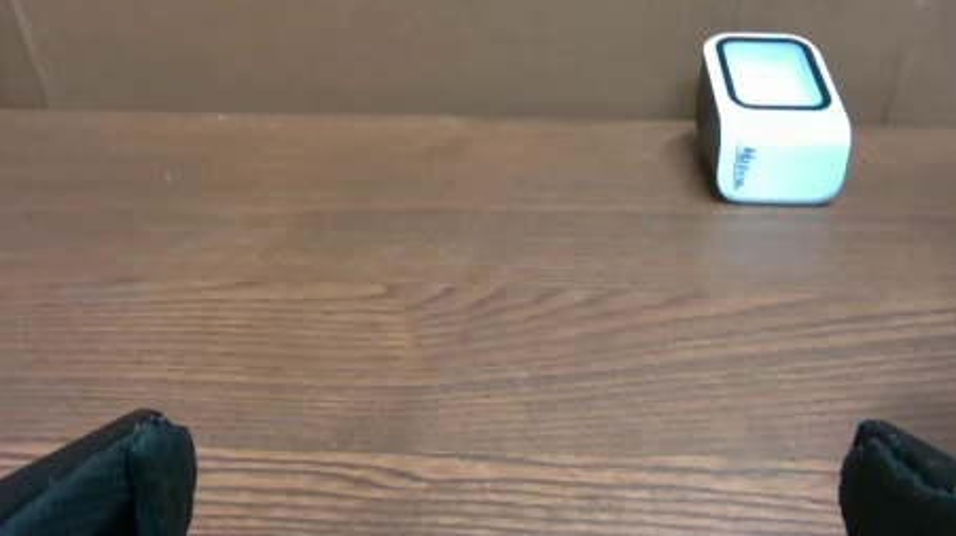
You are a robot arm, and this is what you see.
Input: Of the gripper's left or right sides in the wrist camera view, which one lacks the white barcode scanner?
Output: Left.
Input: Would it be wrong to say the gripper is to the left of the white barcode scanner in the wrist camera image?
Output: No.
